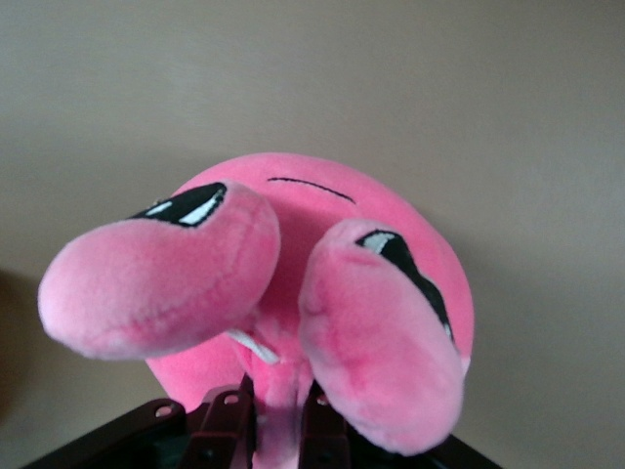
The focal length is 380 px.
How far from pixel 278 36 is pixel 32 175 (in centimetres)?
21.0

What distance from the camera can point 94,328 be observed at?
86 millimetres

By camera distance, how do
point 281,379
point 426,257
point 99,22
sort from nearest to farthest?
point 281,379, point 426,257, point 99,22

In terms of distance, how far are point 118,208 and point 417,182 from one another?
0.218 m

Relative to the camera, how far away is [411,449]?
0.094 metres

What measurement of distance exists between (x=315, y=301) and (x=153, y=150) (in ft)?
0.718

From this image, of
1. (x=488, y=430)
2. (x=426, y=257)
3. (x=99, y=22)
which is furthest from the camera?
(x=488, y=430)

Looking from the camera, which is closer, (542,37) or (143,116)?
(542,37)

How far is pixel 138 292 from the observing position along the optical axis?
8.9cm

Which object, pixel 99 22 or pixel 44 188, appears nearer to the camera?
pixel 99 22

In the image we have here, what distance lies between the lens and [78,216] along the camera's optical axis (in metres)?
0.284

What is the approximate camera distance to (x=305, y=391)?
0.121 meters

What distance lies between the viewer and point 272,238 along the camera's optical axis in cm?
11.8

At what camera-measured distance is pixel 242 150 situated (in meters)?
0.266

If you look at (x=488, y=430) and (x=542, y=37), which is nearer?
(x=542, y=37)

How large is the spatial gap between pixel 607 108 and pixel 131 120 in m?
0.322

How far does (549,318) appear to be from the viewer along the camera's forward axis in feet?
0.871

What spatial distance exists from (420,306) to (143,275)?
0.071 meters

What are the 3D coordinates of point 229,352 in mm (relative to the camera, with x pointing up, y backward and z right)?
(-45, -146, -33)

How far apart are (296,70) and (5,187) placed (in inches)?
9.36

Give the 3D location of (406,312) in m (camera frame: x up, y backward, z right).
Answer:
(-0.020, -0.098, 0.024)

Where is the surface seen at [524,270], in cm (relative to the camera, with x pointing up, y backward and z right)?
(-2.4, -26.2, 14.6)

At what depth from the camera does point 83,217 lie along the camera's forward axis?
284 millimetres
